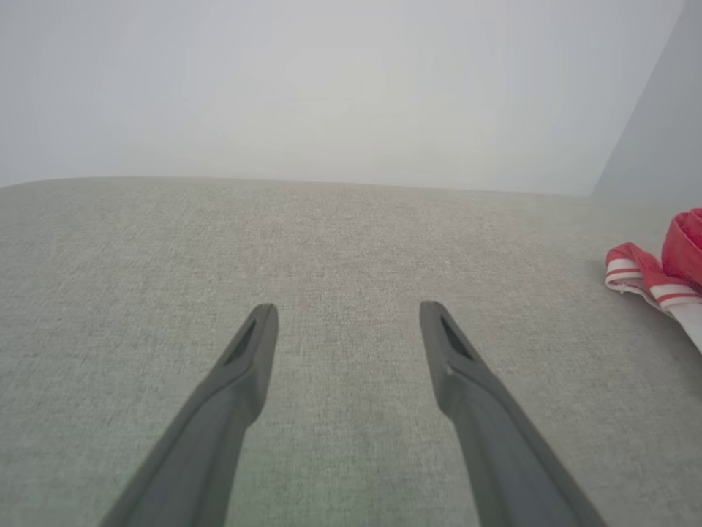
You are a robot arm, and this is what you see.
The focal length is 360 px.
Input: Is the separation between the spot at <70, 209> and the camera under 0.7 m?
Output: Yes.
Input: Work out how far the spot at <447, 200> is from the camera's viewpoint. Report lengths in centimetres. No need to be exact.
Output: 36 cm from the camera.
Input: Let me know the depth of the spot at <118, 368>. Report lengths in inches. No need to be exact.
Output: Its depth is about 7 in.
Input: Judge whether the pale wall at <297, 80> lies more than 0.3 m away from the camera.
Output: Yes.
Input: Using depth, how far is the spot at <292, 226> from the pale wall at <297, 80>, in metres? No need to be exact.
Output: Looks like 0.30 m.
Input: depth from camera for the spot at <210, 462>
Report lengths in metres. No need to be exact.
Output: 0.06 m or so.
